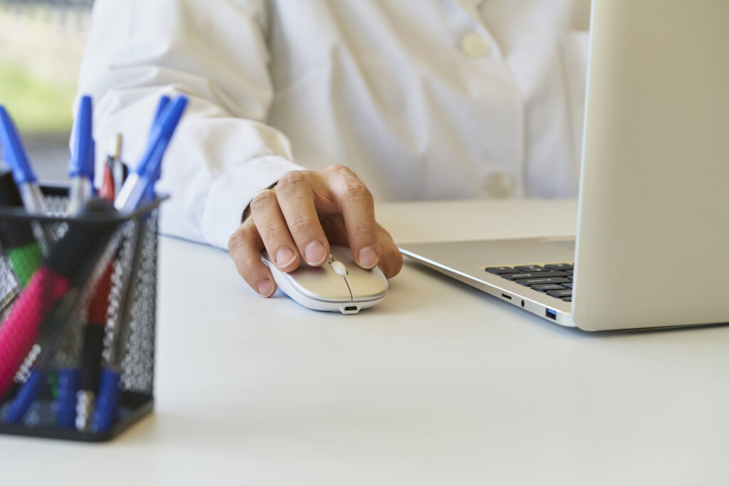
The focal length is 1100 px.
<question>please estimate depth for the blue pen at column 125, row 300
Options: 45.3 centimeters | 194.3 centimeters | 402.5 centimeters | 93.8 centimeters</question>
<answer>45.3 centimeters</answer>
<question>Along whichever side is longest, how long is the blue pen at column 125, row 300?
Options: 25.9 centimeters | 13.8 centimeters</question>
<answer>13.8 centimeters</answer>
<question>What distance separates the white computer mouse at column 332, row 283 from the blue pen at column 125, row 300?
Options: 4.5 centimeters | 18.4 centimeters | 9.1 centimeters | 37.0 centimeters</question>
<answer>18.4 centimeters</answer>
<question>What distance separates the white computer mouse from the camera?
Options: 61.8 centimeters | 35.5 centimeters</question>
<answer>61.8 centimeters</answer>
